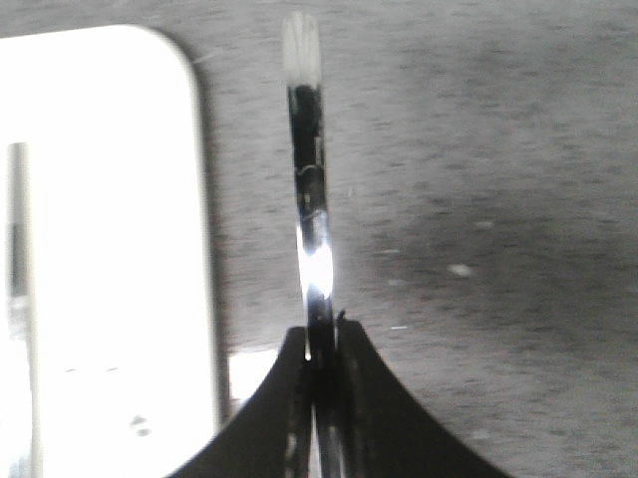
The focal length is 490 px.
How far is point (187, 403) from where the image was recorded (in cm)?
22.5

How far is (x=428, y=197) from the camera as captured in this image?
8.39 inches

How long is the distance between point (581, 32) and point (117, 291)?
23.4cm

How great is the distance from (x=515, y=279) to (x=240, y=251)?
12.0 cm

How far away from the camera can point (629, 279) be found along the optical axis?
0.654ft

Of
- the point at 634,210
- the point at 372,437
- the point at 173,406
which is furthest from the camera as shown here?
the point at 173,406

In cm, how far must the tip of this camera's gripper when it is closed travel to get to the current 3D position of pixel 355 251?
10.4

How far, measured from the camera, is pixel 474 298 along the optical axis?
0.684ft

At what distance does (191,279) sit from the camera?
227 mm

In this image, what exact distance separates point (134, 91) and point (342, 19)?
103 millimetres

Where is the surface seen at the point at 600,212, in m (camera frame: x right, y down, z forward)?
(0.116, -0.006, 0.202)

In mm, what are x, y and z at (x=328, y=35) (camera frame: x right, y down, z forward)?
(6, -87, 222)

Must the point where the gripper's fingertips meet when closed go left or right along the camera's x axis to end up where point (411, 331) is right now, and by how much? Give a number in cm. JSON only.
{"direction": "right", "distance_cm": 3.8}

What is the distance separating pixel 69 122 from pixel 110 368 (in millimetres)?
119

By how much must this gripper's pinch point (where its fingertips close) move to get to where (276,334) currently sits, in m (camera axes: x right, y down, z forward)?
(-0.021, 0.016, 0.105)

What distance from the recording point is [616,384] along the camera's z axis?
0.651 feet

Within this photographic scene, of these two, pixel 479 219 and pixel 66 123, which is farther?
pixel 66 123

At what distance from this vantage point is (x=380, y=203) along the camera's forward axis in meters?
0.216

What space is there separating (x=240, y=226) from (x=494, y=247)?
11.2 cm

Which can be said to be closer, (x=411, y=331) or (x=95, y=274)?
(x=411, y=331)

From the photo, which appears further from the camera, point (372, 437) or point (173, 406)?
point (173, 406)

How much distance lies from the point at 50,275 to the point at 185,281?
6.9 centimetres

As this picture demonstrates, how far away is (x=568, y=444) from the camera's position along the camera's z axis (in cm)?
20.0

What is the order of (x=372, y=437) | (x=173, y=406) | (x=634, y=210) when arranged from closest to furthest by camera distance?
(x=372, y=437), (x=634, y=210), (x=173, y=406)

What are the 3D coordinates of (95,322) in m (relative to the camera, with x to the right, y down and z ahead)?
(-0.104, 0.045, 0.234)

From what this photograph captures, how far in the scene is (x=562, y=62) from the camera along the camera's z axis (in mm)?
207

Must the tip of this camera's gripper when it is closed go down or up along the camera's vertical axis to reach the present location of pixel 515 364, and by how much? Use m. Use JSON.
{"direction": "down", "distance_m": 0.025}
